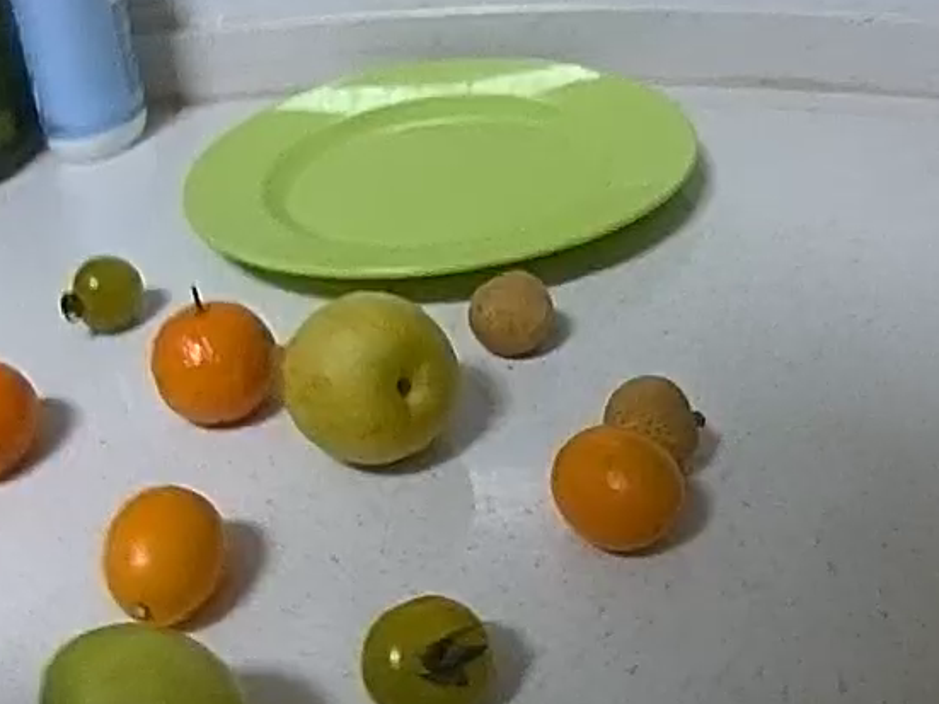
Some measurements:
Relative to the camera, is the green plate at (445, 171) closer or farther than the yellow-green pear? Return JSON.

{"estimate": "farther"}

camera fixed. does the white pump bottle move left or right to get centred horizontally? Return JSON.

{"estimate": "right"}

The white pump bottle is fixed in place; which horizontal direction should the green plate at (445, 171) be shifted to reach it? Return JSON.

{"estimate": "left"}

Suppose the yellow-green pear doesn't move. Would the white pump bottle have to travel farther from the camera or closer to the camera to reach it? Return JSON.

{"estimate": "closer"}

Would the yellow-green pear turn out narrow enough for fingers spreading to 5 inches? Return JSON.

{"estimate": true}

